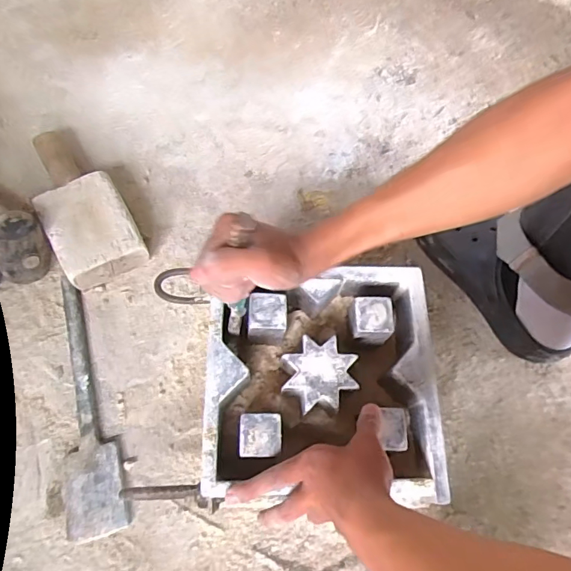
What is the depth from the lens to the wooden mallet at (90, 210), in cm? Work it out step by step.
Edges: (41, 133), (113, 278)
Real span parallel to the image plane ≈ 22.5 cm
Apparent span = √((113 − 41)² + (278 − 133)²) = 162 px
Focal length ≈ 460 px
Depth = focal length × real span ÷ apparent span = 460 × 22.5 ÷ 162 = 63.9 cm
